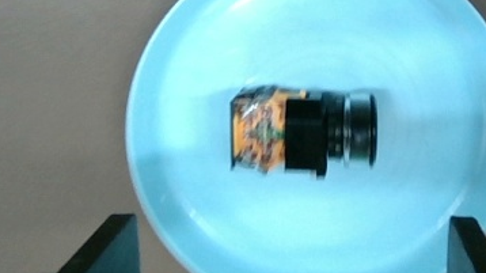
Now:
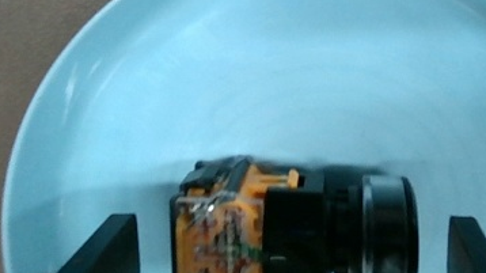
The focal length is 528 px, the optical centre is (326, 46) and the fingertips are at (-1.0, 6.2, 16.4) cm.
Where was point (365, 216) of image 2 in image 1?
[345, 115]
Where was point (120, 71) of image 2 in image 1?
[194, 31]
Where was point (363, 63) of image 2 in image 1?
[346, 25]
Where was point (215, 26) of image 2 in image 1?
[253, 2]
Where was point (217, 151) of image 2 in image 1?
[255, 80]
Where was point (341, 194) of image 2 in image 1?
[331, 103]
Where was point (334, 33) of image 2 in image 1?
[328, 6]
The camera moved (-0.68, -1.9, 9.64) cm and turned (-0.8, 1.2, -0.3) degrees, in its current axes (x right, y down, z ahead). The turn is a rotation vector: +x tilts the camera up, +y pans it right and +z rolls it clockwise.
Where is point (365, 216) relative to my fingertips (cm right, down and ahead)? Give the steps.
In image 1: (345, 115)
Lens distortion: small
Corrected for the turn = (345, 115) rotated by (0.8, -1.2, 0.3) degrees = (334, 108)
Disparity in y = 108 - 216 = -108 px
Pixels from centre = 108 - 46 = 62 px
Depth = (focal length × move down - pixels from centre × move ahead) / disparity = (528 × (-1.9) - 62 × 9.64) / (-108) = (-1003.2 - 597.68) / (-108) = -1600.88 / (-108) = 14.8 cm
Right of the camera = (x - centre x) × depth / focal length = (365 - 326) × 14.8 / 528 = 1.1 cm
Down from the camera = (y - centre y) × depth / focal length = (216 - 46) × 14.8 / 528 = 4.8 cm
Offset = (right, down, depth) - fingertips = (1.1, 4.8, 14.8) - (-1.0, 6.2, 16.4) = (2.1, -1.4, -1.6) cm
Is that point where the fingertips would close? maybe
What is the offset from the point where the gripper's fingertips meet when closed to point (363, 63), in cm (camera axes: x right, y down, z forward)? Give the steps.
In image 1: (346, 25)
Lens distortion: small
Corrected for the turn = (346, 25) rotated by (0.8, -1.2, 0.3) degrees = (335, 18)
Disparity in y = 18 - 63 = -45 px
Pixels from centre = 18 - 46 = -28 px
Depth = (focal length × move down - pixels from centre × move ahead) / disparity = (528 × (-1.9) - (-28) × 9.64) / (-45) = (-1003.2 - (-269.92)) / (-45) = -733.28 / (-45) = 16.3 cm
Right of the camera = (x - centre x) × depth / focal length = (363 - 326) × 16.3 / 528 = 1.1 cm
Down from the camera = (y - centre y) × depth / focal length = (63 - 46) × 16.3 / 528 = 0.5 cm
Offset = (right, down, depth) - fingertips = (1.1, 0.5, 16.3) - (-1.0, 6.2, 16.4) = (2.1, -5.7, -0.1) cm
Is that point where the fingertips would close? no
